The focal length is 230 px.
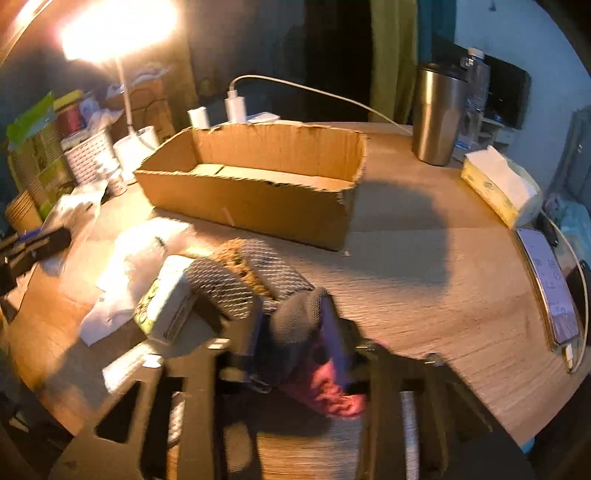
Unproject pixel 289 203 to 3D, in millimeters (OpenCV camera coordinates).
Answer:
(-2, -28, 170)

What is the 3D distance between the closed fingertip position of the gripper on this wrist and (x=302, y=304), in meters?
0.019

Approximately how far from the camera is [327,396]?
9.3cm

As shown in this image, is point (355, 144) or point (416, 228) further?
point (355, 144)

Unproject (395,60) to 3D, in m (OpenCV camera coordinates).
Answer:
(0.389, -0.679, 0.587)

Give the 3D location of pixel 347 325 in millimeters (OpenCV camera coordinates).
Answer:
(23, 36, 89)

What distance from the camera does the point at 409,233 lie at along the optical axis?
0.683 feet

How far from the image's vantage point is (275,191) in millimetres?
163

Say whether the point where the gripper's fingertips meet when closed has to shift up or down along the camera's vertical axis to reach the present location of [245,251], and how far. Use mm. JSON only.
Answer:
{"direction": "up", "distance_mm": 29}

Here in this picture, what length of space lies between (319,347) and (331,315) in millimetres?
23

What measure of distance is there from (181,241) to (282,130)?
0.175 m

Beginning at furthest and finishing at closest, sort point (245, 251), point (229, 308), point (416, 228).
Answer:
point (416, 228), point (245, 251), point (229, 308)

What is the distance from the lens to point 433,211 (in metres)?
0.228

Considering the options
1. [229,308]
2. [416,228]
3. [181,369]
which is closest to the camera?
[181,369]

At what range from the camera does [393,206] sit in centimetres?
23.8

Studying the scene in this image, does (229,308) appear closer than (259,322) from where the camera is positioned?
No

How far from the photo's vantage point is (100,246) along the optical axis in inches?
8.96

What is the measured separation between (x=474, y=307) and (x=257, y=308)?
17.9 centimetres

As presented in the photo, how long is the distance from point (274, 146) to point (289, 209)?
139mm

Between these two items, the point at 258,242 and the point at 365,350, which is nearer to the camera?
the point at 365,350

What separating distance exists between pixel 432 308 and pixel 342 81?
2.908 feet

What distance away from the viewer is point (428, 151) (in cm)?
29.1

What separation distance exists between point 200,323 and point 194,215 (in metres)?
0.139

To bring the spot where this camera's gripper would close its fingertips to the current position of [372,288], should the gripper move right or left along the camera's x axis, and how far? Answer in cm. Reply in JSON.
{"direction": "right", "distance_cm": 6.3}

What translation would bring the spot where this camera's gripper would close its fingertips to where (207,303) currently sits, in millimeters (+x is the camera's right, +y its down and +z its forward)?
(-61, 7, 19)

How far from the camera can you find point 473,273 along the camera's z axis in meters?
0.166

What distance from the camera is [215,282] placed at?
13.7 centimetres
